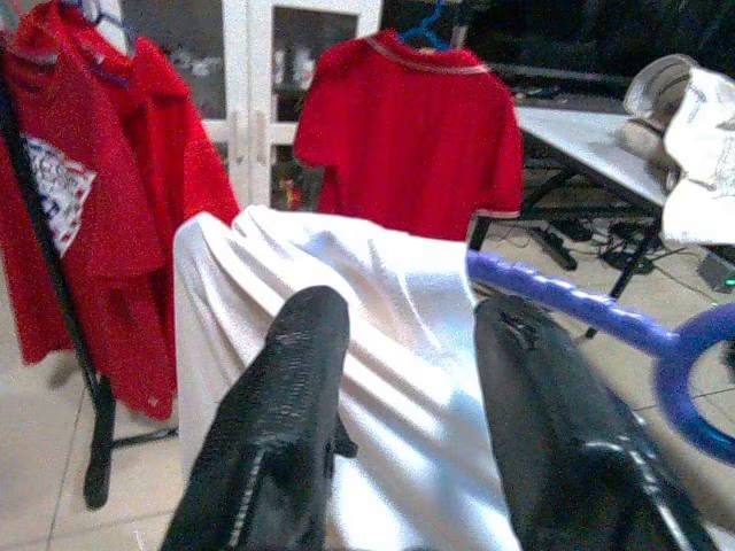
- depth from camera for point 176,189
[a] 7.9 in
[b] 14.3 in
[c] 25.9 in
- c
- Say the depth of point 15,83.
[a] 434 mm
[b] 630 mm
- b
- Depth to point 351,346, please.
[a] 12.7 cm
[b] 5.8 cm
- a
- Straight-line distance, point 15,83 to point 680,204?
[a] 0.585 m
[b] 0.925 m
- b
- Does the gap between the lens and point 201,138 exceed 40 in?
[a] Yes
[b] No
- b
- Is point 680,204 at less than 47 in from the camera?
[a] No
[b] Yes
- b
